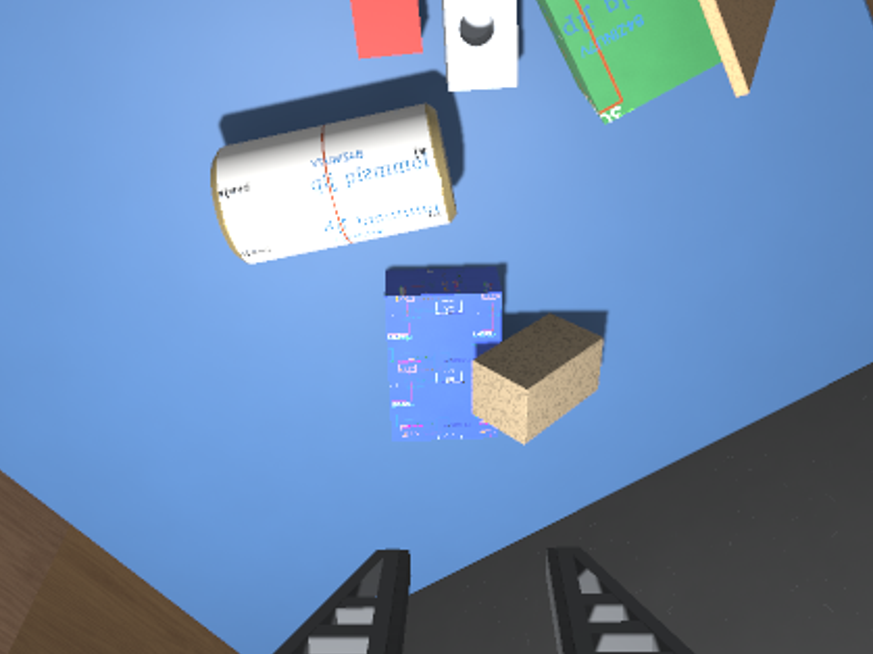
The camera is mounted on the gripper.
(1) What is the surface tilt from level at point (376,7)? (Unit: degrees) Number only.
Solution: 0
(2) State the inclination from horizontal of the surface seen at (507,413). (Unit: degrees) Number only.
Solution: 47
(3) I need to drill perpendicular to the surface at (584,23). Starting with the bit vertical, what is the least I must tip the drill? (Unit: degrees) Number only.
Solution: 0
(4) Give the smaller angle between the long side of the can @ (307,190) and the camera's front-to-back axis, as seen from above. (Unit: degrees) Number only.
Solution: 82
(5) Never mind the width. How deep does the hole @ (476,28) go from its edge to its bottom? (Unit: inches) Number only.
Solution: 0.7
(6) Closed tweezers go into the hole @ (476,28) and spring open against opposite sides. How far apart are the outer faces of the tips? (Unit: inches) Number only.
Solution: 0.7
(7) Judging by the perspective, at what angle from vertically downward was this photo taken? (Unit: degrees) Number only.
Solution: 32
